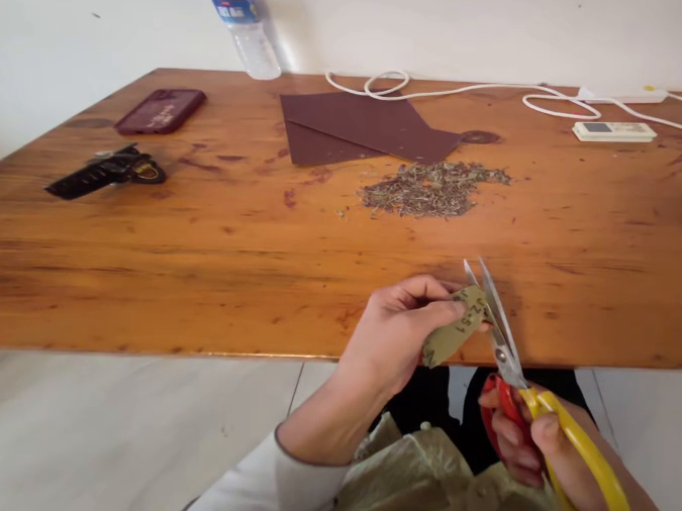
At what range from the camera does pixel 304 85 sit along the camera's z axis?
0.607m

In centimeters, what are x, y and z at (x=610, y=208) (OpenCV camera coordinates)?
(32.6, -7.1, 31.1)

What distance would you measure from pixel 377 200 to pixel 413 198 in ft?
0.144

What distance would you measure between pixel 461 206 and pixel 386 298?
19.3 centimetres

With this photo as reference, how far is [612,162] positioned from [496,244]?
0.275m

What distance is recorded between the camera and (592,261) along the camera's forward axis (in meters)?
0.279

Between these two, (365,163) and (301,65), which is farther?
(301,65)

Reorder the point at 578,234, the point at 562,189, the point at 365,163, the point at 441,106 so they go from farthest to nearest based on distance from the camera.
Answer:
the point at 441,106 > the point at 365,163 > the point at 562,189 > the point at 578,234

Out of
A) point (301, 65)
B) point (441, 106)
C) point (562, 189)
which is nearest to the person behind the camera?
point (562, 189)

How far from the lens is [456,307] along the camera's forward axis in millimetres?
233

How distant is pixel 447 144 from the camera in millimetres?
429

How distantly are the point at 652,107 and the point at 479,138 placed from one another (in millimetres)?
368

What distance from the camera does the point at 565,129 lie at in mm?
415

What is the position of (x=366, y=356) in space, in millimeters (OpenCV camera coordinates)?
(19, 84, 216)

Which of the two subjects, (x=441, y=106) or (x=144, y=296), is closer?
(x=144, y=296)

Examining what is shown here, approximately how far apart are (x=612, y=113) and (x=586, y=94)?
7.4cm

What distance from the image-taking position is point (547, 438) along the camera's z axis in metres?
0.185

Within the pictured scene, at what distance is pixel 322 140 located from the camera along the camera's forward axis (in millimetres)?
470

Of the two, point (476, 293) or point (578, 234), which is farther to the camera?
point (578, 234)

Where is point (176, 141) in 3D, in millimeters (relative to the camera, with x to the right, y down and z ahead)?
(-231, -223, 521)

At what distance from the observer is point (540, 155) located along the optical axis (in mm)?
389

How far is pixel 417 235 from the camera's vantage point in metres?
0.342

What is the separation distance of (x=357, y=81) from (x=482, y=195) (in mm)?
461
